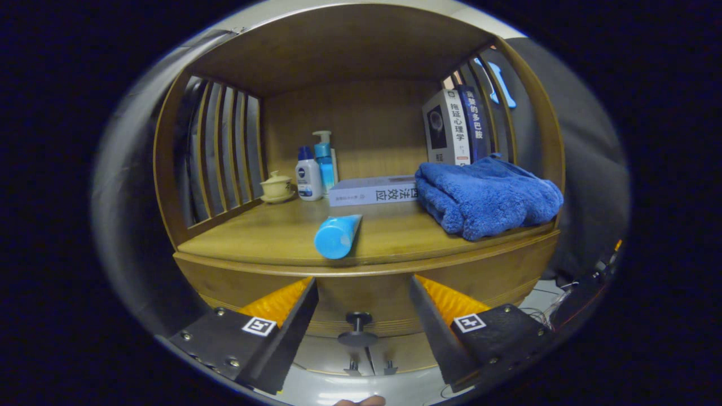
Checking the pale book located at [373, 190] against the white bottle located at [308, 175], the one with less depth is the pale book.
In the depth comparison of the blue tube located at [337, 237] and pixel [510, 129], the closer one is the blue tube located at [337, 237].
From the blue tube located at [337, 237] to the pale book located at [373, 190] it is 20.5 cm.
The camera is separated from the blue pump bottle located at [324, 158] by 40.1 cm.
